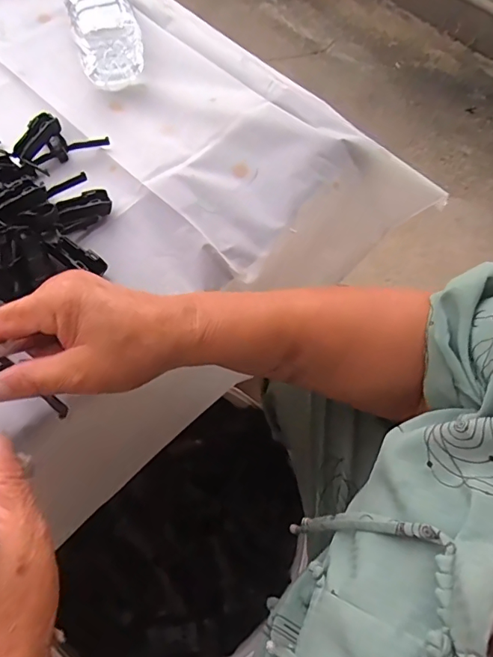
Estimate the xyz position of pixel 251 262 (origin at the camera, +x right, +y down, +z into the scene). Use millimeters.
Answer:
(4, -53, 362)

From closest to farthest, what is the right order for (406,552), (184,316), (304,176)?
1. (406,552)
2. (184,316)
3. (304,176)

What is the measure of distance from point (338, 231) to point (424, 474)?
22.0cm

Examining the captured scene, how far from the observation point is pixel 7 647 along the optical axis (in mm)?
192

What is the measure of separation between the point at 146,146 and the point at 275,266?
0.529ft

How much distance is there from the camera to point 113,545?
0.42 metres

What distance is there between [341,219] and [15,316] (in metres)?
0.28

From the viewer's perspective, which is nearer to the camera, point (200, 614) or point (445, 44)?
point (200, 614)

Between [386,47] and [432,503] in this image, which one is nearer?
[432,503]

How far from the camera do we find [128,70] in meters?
0.42

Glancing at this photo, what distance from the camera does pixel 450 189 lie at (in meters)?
1.16

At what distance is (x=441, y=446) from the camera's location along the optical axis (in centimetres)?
24.7

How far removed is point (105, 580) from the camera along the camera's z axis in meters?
0.41

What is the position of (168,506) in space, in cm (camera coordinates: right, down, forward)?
(-7.5, 17.0, 44.8)

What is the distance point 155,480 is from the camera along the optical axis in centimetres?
45.1

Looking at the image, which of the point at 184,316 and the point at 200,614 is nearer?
the point at 184,316

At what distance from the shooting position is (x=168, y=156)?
390mm

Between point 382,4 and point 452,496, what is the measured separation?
1774 millimetres

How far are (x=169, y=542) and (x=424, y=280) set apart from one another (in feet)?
2.62

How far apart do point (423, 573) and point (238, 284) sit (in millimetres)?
218

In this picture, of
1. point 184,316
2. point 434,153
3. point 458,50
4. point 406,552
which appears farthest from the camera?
point 458,50

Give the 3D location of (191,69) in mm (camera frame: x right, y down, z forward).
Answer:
(-56, -262, 440)

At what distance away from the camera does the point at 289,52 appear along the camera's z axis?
1324 mm
